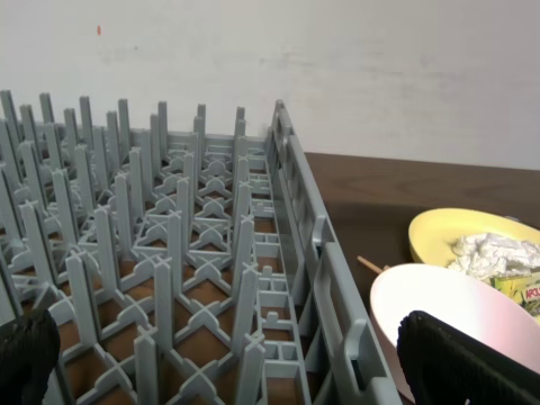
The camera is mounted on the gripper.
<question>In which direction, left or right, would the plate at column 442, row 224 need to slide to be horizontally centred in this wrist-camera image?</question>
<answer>left</answer>
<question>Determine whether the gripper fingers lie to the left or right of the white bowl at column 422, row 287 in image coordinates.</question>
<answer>left</answer>
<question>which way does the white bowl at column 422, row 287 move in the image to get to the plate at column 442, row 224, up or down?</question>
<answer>up</answer>
